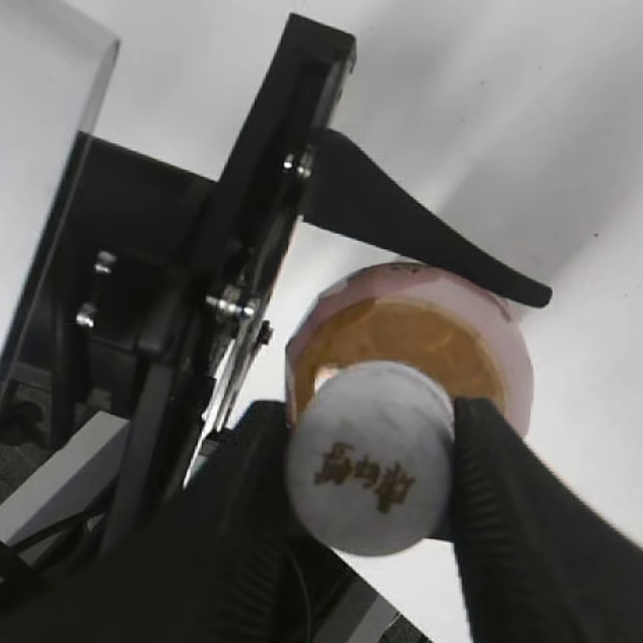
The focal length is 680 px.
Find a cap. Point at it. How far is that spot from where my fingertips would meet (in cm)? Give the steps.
Where the fingertips would meet: pixel (372, 451), depth ≈ 12.1 cm
Cap: pixel (369, 478), depth ≈ 10.9 cm
Forward = object depth - fingertip depth = 10.9 - 12.1 = -1.2 cm
Right of the fingertips ≈ 0.0 cm
Down from the fingertips ≈ 0.2 cm
Straight-line distance = √(forward² + right² + down²) = √((-1.2)² + 0.0² + 0.2²) = 1.2 cm
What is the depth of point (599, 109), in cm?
30.6
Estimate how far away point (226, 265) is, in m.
0.165
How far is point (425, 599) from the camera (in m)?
0.352
